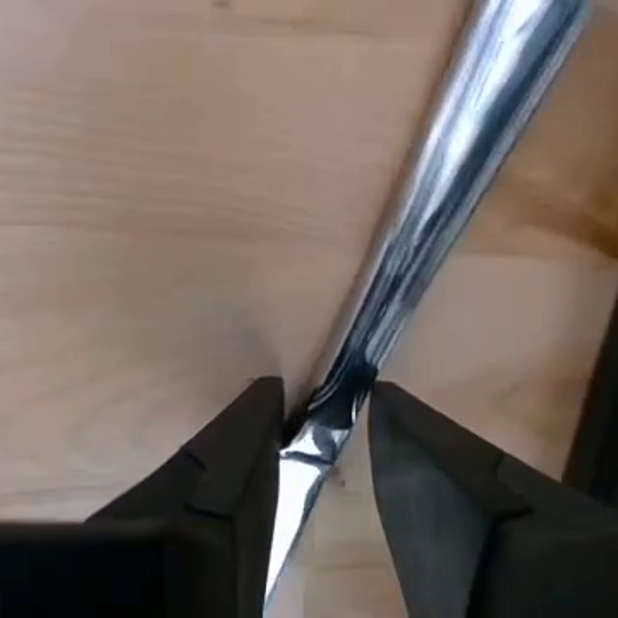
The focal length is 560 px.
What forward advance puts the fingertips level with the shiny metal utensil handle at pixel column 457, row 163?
0.6 centimetres

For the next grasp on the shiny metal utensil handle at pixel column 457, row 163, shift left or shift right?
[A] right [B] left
A

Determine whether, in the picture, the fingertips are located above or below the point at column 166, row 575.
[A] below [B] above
B

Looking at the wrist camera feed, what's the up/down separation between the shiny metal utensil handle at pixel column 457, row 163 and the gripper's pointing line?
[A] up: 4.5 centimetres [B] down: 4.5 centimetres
A

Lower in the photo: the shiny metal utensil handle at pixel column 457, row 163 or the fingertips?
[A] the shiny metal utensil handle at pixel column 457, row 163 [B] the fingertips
B

